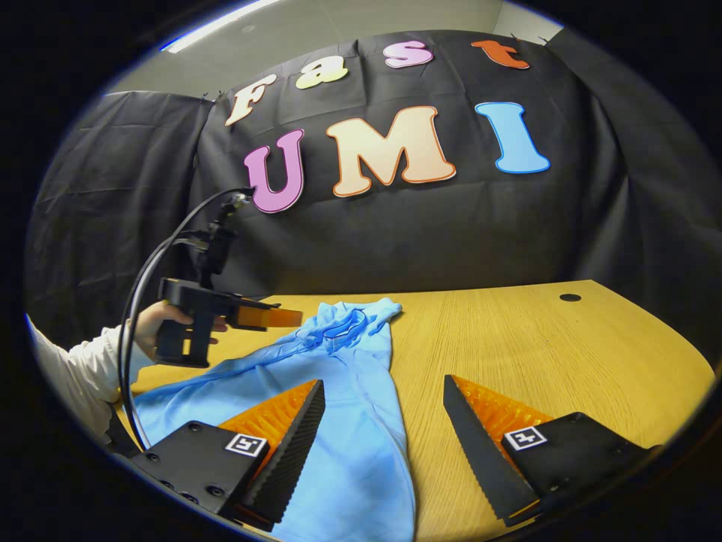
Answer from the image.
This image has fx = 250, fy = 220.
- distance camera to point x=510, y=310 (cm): 42.2
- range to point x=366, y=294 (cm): 76.6
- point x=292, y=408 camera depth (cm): 10.2
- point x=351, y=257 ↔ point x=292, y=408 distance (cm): 65.1
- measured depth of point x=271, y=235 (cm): 81.5
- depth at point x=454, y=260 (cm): 62.8
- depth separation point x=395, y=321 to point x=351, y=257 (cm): 25.2
